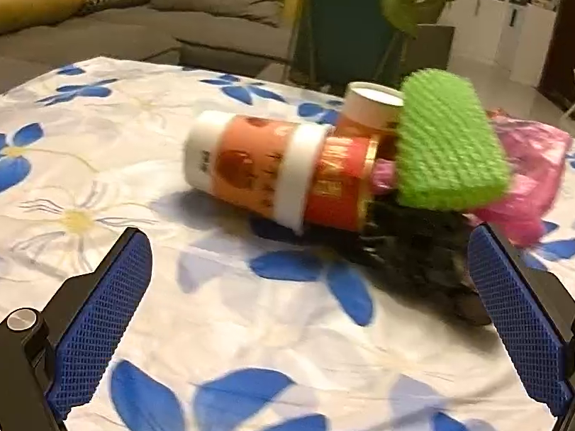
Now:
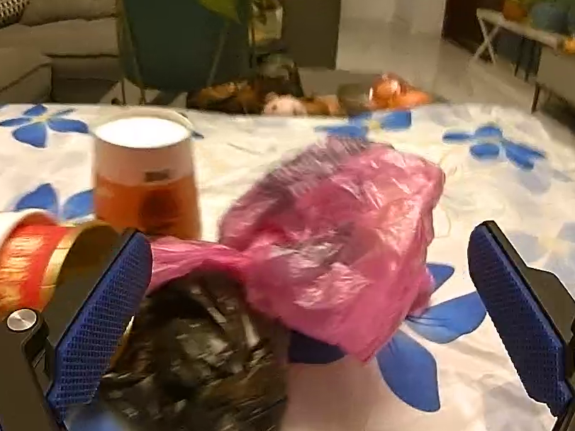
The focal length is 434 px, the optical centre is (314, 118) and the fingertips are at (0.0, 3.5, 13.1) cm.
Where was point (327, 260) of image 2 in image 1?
[518, 172]
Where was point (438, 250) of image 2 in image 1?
[550, 213]
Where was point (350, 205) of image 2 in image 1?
[529, 149]
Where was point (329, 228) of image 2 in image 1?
[514, 156]
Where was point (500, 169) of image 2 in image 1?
out of view
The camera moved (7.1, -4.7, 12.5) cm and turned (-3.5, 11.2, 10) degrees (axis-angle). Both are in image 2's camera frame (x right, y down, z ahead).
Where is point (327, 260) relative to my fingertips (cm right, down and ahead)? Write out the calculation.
Match in image 1: (518, 172)
Lens distortion: significant, but it mostly cancels in the depth
Without the rotation = (518, 172) rotated by (3.5, -11.2, -10) degrees = (425, 116)
Shift in y = 116 - 260 = -144 px
Pixels from centre = 116 - 118 = -2 px
Depth = (focal length × move down - pixels from centre × move ahead) / shift = (434 × (-4.7) - (-2) × 12.5) / (-144) = (-2039.8 - (-25)) / (-144) = -2014.8 / (-144) = 14.0 cm
Right of the camera ≈ 0.4 cm
Down from the camera ≈ 4.8 cm
From the fingertips = (right, down, depth) - fingertips = (0.4, 4.8, 14.0) - (0.0, 3.5, 13.1) = (0.4, 1.3, 0.9) cm
Between the fingers? maybe
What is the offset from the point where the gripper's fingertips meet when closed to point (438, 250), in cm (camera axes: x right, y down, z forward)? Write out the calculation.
Match in image 1: (550, 213)
Lens distortion: significant, but it mostly cancels in the depth
Without the rotation = (550, 213) rotated by (3.5, -11.2, -10) degrees = (458, 148)
Shift in y = 148 - 250 = -102 px
Pixels from centre = 148 - 118 = 30 px
Depth = (focal length × move down - pixels from centre × move ahead) / shift = (434 × (-4.7) - 30 × 12.5) / (-102) = (-2039.8 - 375) / (-102) = -2414.8 / (-102) = 23.7 cm
Right of the camera ≈ 7.2 cm
Down from the camera ≈ 7.7 cm
From the fingertips = (right, down, depth) - fingertips = (7.2, 7.7, 23.7) - (0.0, 3.5, 13.1) = (7.2, 4.2, 10.6) cm
Between the fingers? no
